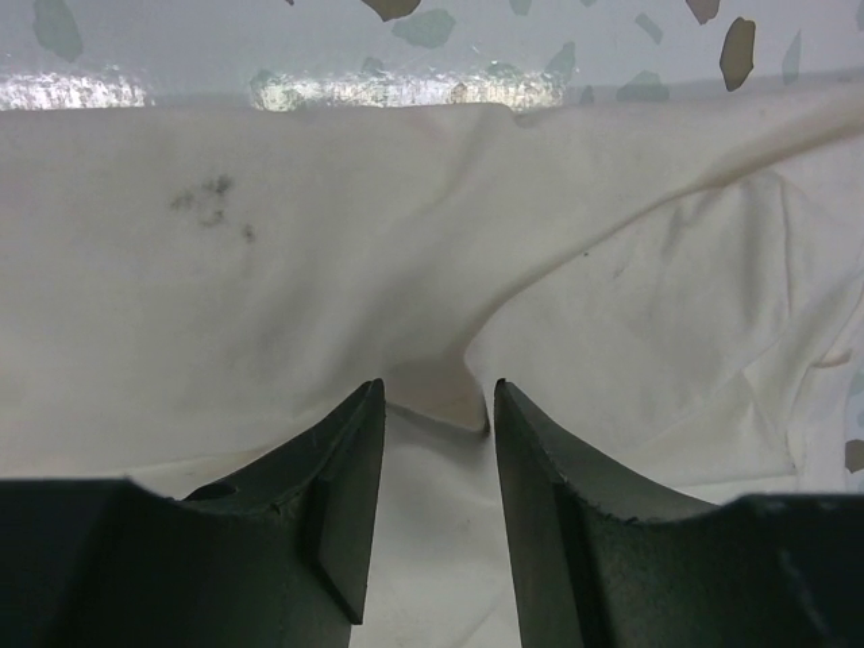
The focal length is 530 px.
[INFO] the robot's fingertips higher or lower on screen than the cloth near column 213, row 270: lower
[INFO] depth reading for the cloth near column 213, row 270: 0.136 metres
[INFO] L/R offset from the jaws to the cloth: 0.058 metres to the left
